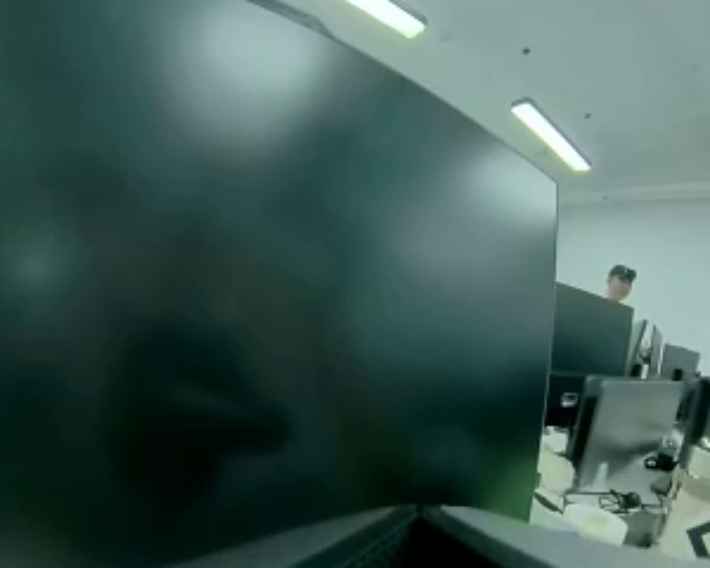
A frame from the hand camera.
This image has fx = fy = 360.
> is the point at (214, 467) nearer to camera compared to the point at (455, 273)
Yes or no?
Yes.
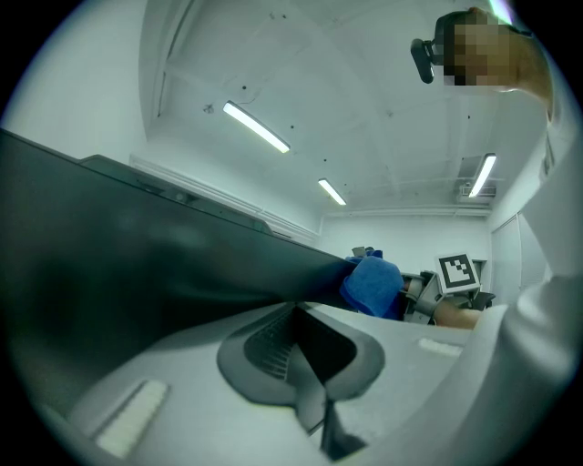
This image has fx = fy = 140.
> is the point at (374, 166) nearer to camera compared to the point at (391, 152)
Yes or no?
No.
